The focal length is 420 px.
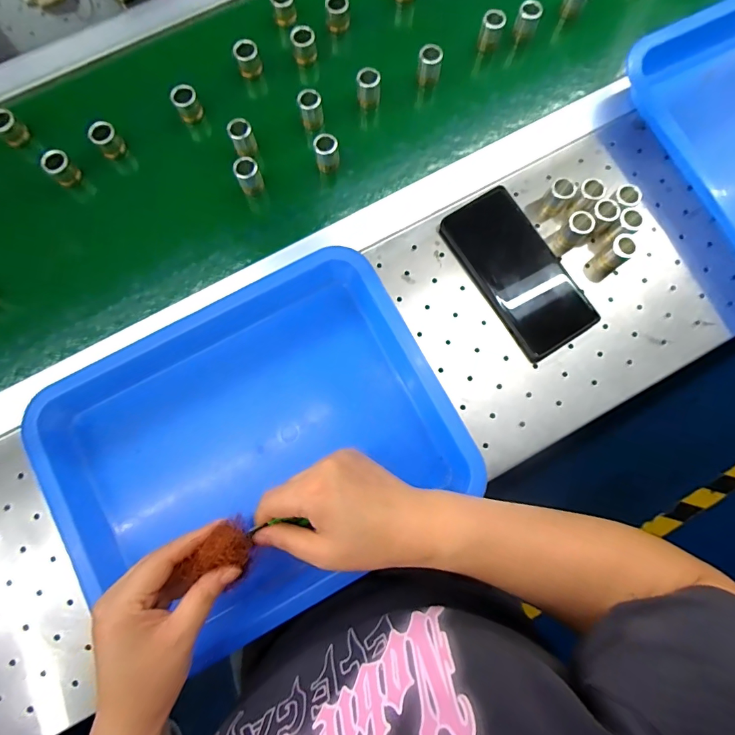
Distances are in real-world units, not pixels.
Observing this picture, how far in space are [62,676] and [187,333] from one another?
298 mm

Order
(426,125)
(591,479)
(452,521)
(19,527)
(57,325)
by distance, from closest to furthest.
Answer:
(452,521), (19,527), (57,325), (426,125), (591,479)

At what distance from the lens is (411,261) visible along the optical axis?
413mm

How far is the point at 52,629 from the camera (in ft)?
1.154

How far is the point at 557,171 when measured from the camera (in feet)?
1.412

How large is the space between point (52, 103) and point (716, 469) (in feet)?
4.663

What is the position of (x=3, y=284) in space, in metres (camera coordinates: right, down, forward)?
(-0.349, -0.080, 0.405)

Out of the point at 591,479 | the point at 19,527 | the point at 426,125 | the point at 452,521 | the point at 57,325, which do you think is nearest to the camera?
the point at 452,521

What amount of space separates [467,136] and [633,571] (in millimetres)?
419

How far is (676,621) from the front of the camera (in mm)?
243

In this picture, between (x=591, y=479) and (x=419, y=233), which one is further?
(x=591, y=479)

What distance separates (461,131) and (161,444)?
0.446m

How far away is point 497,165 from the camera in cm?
42.9

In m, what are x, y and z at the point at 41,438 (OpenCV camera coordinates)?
(-0.267, 0.058, 0.347)

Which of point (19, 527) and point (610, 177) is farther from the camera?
point (610, 177)

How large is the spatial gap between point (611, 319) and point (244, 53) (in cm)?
45.7

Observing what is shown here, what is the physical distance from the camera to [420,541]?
0.884ft

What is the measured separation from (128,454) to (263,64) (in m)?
0.438

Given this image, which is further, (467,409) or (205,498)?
(205,498)

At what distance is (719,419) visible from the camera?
0.991 metres

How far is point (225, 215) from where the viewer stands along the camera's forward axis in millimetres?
449

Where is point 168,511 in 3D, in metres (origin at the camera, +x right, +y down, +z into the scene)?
(-0.198, 0.143, 0.421)

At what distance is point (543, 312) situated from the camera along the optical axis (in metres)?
0.399
